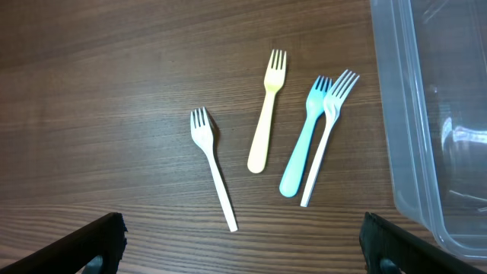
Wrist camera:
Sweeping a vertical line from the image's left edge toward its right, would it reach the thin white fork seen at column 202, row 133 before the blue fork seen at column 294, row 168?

yes

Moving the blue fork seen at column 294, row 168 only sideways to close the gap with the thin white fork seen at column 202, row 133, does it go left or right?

left

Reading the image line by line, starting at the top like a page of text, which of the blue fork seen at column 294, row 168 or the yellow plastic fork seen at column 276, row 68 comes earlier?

the yellow plastic fork

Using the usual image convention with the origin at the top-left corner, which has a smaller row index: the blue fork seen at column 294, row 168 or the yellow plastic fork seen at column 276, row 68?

the yellow plastic fork

